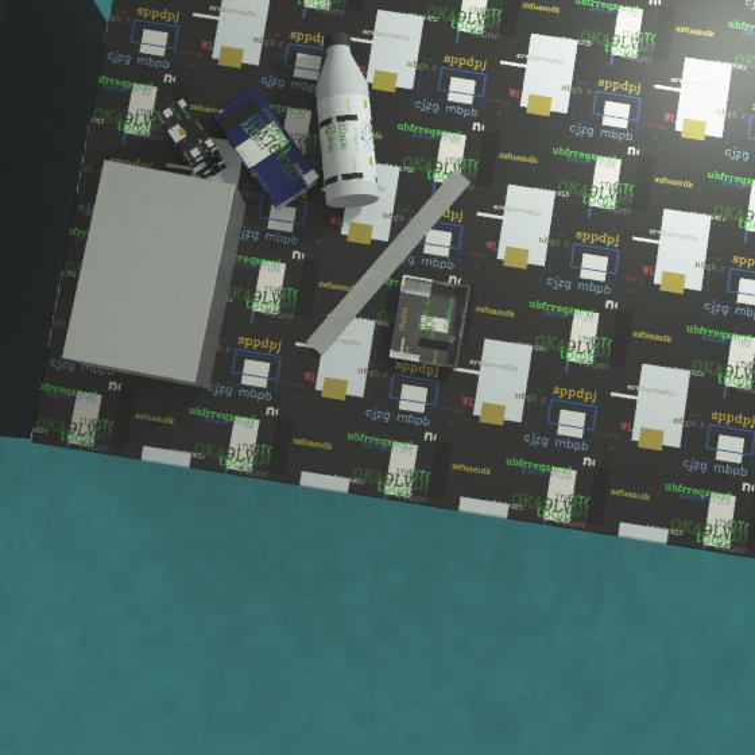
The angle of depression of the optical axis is 85 degrees.
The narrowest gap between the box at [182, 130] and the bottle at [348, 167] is 107 mm.
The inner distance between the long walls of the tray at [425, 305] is 70 mm.
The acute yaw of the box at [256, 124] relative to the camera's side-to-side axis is 55 degrees.
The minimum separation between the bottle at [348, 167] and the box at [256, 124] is 7 mm.
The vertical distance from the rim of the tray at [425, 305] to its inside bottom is 11 mm.
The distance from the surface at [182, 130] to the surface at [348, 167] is 176 mm.
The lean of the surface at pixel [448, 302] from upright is 90 degrees.
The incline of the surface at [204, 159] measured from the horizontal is 89 degrees.
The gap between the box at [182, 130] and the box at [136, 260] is 15 mm.
